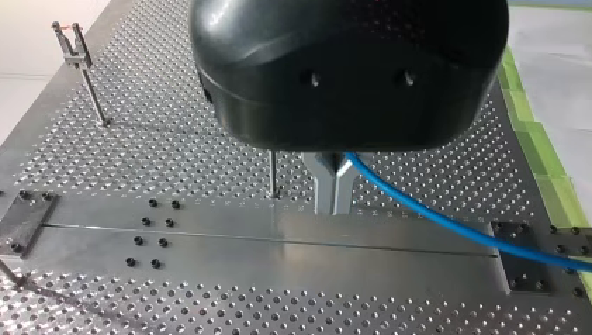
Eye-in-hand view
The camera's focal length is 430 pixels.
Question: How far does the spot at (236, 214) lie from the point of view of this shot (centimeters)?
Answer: 56.8

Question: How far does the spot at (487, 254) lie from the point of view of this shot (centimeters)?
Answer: 53.1

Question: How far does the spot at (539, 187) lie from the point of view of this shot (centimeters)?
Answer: 61.5

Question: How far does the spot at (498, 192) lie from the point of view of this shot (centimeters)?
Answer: 60.2

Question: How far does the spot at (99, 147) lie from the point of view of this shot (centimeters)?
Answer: 64.8

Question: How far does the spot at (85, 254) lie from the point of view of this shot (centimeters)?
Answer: 52.1

